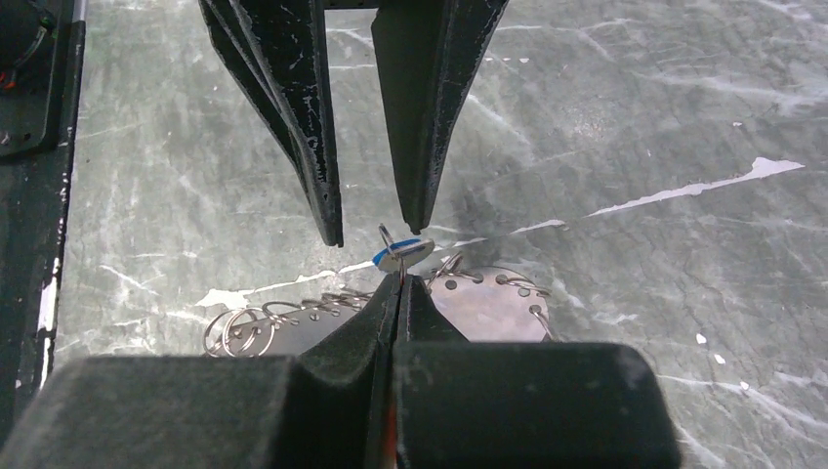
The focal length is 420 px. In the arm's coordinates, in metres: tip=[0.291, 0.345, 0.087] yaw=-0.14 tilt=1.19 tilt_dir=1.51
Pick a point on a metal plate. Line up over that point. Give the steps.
Metal plate: at (484, 307)
Going straight down, the gripper lands at: (440, 312)
Offset right in the picture ≈ 0.023 m
Offset up in the picture ≈ 0.002 m
Picture right, in the arm's axes = (cos(yaw), sin(yaw)) = (cos(-0.14), sin(-0.14)) = (0.990, -0.140)
Picture up, in the arm's axes = (-sin(yaw), cos(yaw)) = (0.140, 0.990)
Move = offset right × picture right + offset up × picture up = 0.023 × (0.990, -0.140) + 0.002 × (0.140, 0.990) = (0.023, -0.001) m
Goal = tip + move = (0.291, 0.345) + (0.023, -0.001) = (0.314, 0.344) m
Distance to move = √(0.023² + (-0.001)²) = 0.023 m
Lined up to begin with (within 0.02 m)? 0.023 ≥ 0.02, so no
